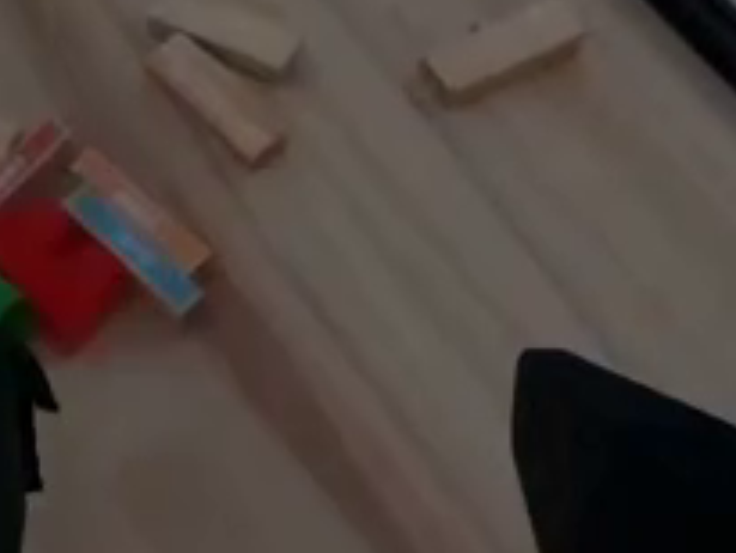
For this image, determine the depth of the point at (188, 217). Use centimeters.

52.8cm.

Depth estimate for the point at (303, 292), please. Use centimeters.

51.8cm.

How much distance separates the camera from the point at (554, 177)? Use centimeters.

55.1cm.

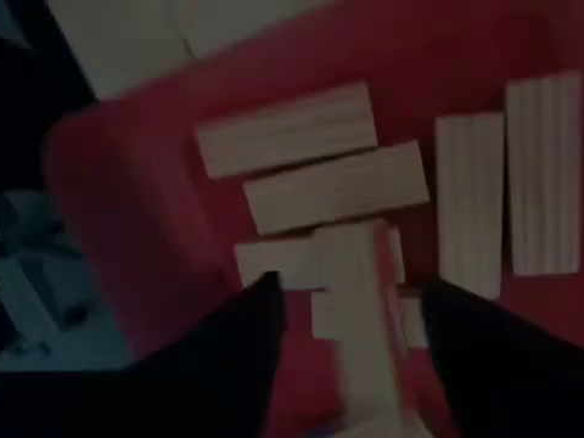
For this image, determine the depth of the point at (256, 239). Use centimeters.

18.1cm.

Depth estimate for the point at (498, 85), please. Use centimeters.

15.0cm.

How much distance separates the camera from the point at (207, 223)? Use centimeters.

19.6cm.

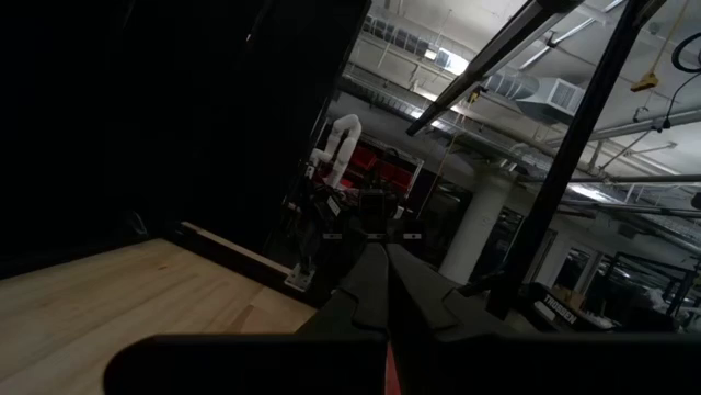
For this image, determine the depth of the point at (611, 134). Use centimeters.

389.2cm.

Depth estimate for the point at (253, 326), please. Use centimeters.

57.6cm.

How much distance separates the camera from the point at (386, 85)? Use centimeters.

505.7cm.

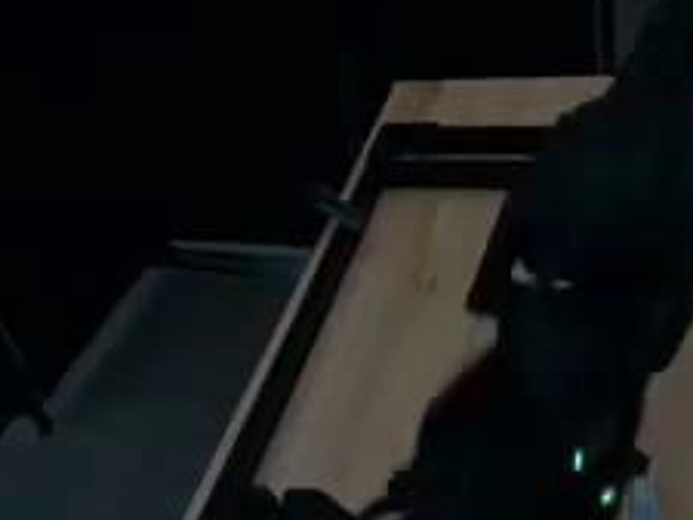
For this image, determine the depth of the point at (214, 386). Use centimeters.

208.2cm.

Depth estimate for the point at (672, 330), please. Use centimeters.

41.4cm.

How much distance separates the camera from the point at (568, 398)? Use centimeters.

37.2cm.

